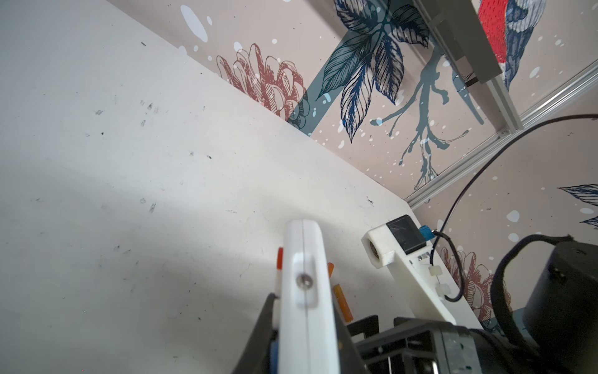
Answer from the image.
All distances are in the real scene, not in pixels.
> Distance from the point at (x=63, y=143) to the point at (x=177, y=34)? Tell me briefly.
Around 361mm, point to point.
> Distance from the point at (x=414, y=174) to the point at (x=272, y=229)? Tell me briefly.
Around 737mm, point to point.
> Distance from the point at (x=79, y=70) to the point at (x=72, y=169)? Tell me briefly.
Around 144mm, point to point.
